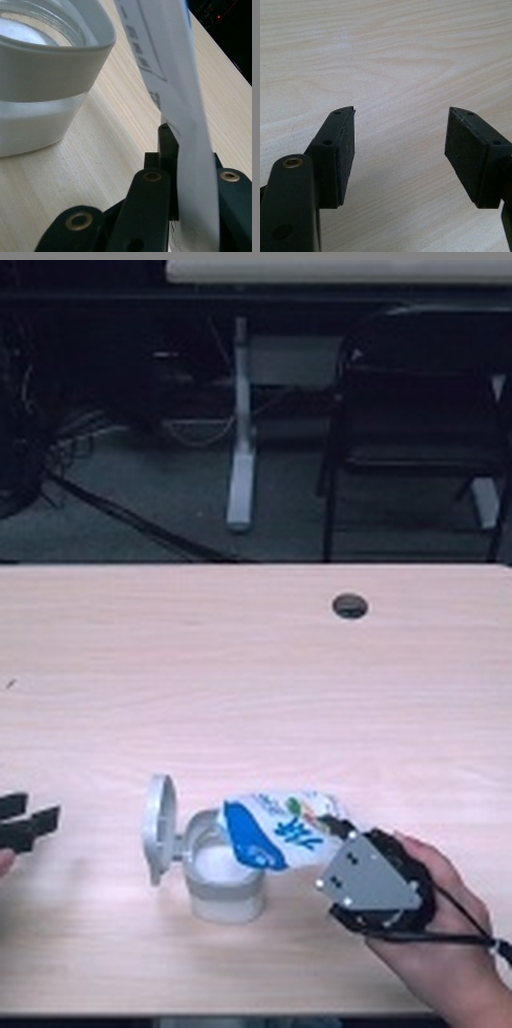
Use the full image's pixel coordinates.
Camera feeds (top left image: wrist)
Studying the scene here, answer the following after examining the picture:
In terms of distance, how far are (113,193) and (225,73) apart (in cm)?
36.8

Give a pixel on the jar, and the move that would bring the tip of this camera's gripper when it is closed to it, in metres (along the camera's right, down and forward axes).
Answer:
(15,79), offset (-0.072, -0.027, -0.004)

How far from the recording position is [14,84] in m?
0.109

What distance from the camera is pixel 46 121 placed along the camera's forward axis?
150 millimetres

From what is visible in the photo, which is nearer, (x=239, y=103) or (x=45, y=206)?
(x=45, y=206)

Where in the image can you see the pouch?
[174,79]

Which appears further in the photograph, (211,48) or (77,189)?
(211,48)

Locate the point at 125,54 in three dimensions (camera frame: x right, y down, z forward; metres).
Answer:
(0.000, -0.096, 0.307)

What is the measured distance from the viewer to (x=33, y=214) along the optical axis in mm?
158

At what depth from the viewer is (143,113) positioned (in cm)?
26.1

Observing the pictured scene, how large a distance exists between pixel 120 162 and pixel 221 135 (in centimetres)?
17.6

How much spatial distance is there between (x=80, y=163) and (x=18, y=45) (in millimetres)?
117

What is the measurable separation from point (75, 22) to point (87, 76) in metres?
0.048

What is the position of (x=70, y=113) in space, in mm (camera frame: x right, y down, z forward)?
(-36, -9, 160)

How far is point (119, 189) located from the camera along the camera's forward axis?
19.5 cm

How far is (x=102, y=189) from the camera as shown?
18.9 cm

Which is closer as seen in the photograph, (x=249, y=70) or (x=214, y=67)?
(x=214, y=67)

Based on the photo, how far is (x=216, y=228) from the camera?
0.192ft

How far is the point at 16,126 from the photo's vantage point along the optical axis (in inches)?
5.52
